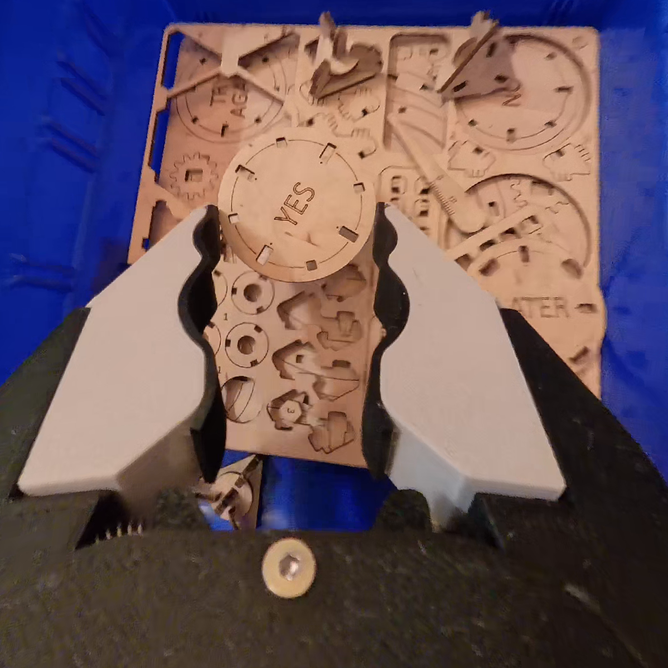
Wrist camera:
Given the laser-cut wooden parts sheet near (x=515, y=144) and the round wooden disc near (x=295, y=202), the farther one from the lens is the laser-cut wooden parts sheet.
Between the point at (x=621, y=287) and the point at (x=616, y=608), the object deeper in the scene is the point at (x=621, y=287).
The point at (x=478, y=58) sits 162 mm from the camera.
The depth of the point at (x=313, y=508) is 194 mm.
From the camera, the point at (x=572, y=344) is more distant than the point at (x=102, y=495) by 111 mm.
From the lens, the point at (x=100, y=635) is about 49 mm away.
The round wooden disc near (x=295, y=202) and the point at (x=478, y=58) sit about 94 mm from each other.
